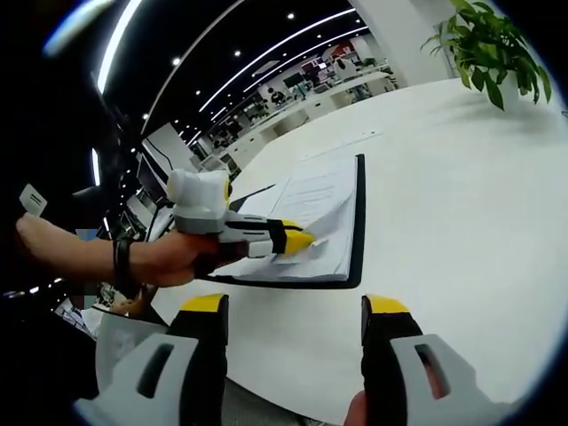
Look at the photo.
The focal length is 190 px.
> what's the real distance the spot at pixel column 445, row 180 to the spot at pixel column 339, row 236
Approx. 192 mm.
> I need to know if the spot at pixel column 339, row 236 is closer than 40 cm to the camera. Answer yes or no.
Yes.
